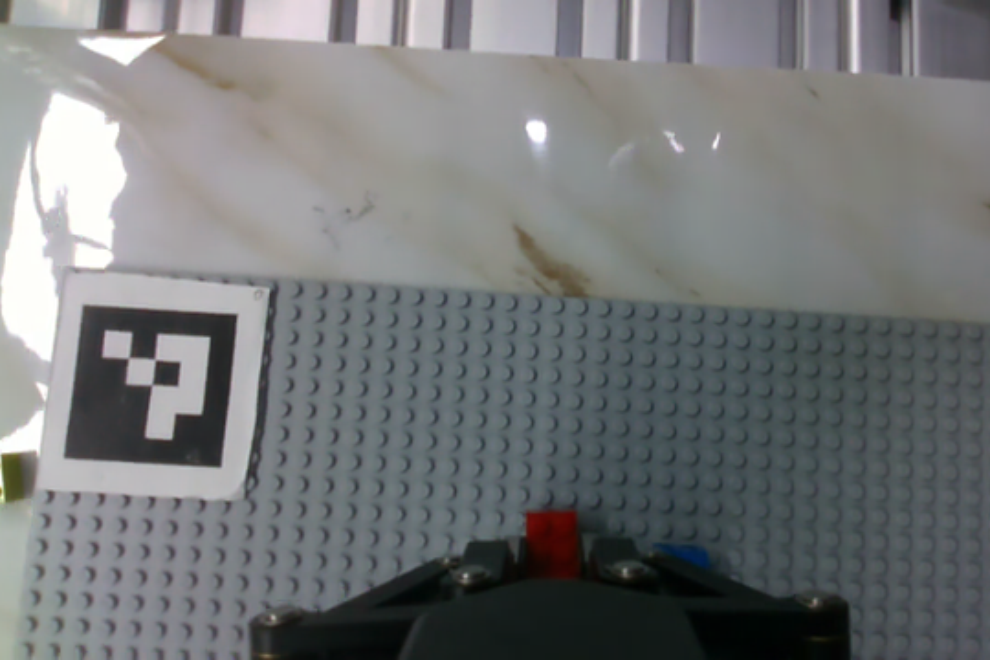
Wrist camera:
### Going straight to the baseplate from the red Lego brick at x=552, y=525, does the wrist move toward the image's left or right side? Return JSON.
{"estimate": "right"}

### After rotating this photo by 360 degrees, is the red Lego brick at x=552, y=525 to the right or left of the baseplate? Return JSON.
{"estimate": "left"}

